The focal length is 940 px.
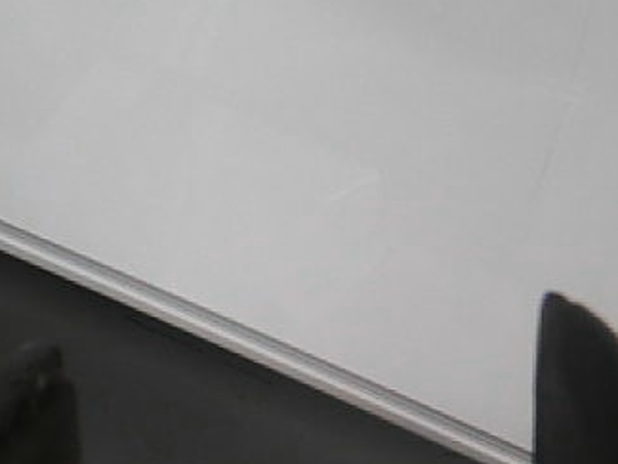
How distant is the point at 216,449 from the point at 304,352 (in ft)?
2.337

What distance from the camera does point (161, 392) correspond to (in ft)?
3.878

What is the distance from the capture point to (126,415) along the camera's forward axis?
116.7cm

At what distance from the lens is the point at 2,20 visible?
441 mm

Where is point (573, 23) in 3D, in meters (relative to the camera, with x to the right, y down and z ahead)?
(0.104, -0.082, 0.366)

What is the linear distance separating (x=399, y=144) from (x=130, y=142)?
0.437ft

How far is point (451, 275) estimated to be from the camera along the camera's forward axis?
0.438m

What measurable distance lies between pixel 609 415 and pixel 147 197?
38.9 cm

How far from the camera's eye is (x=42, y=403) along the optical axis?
101 millimetres

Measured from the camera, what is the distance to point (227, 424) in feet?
3.853

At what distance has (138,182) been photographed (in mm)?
464

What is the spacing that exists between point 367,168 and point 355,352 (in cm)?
10.3

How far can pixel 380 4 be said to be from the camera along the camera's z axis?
0.384 metres

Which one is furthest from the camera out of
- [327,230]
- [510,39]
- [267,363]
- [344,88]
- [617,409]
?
[267,363]

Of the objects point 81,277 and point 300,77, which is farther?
point 81,277

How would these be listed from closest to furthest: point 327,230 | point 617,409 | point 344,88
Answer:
point 617,409, point 344,88, point 327,230

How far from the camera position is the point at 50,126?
46.3 centimetres

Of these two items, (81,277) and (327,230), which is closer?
(327,230)

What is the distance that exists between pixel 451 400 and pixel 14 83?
0.870 ft

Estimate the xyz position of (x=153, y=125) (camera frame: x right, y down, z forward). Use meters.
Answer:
(-0.074, -0.051, 0.445)

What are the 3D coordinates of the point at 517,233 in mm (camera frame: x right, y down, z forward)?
(92, 1, 418)

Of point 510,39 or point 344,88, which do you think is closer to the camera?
point 510,39

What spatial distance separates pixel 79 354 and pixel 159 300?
0.732 meters
